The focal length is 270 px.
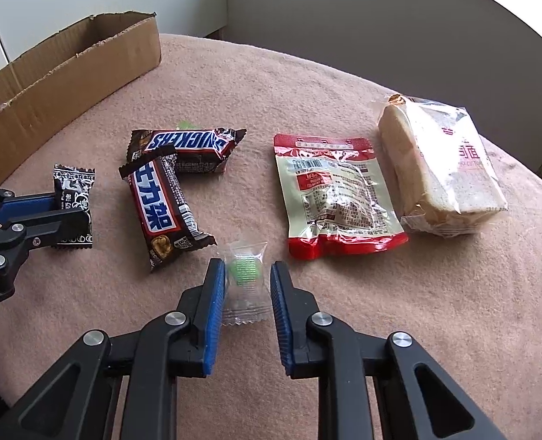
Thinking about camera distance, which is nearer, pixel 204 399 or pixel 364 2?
pixel 204 399

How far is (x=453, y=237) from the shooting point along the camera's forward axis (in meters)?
0.166

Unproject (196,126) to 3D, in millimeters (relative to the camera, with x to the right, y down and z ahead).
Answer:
(-60, -76, 201)

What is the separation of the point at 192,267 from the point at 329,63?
28.48 inches

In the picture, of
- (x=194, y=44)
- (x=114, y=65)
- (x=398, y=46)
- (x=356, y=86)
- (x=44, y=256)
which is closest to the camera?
(x=44, y=256)

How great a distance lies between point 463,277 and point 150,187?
213mm

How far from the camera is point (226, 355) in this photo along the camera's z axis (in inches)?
4.66

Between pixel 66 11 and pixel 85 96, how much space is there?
25.4 cm

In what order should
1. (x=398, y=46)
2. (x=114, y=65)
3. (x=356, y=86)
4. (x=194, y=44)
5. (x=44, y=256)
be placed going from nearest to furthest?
(x=44, y=256), (x=114, y=65), (x=356, y=86), (x=194, y=44), (x=398, y=46)

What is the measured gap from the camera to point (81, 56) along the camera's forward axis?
0.160 m

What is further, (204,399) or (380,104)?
(380,104)

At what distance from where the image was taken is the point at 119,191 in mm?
161

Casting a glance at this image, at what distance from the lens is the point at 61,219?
0.114 meters

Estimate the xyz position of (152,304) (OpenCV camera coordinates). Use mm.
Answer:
(-61, 46, 127)

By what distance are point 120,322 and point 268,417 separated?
9.0cm

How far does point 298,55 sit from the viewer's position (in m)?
0.667

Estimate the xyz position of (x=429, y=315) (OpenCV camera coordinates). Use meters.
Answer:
(0.097, 0.059, 0.136)

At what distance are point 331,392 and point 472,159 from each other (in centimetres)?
19.1

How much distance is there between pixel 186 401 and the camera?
10.3cm

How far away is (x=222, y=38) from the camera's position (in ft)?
2.322

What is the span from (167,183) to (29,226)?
84 mm

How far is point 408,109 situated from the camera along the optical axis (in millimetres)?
179

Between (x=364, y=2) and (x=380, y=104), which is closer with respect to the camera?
(x=380, y=104)
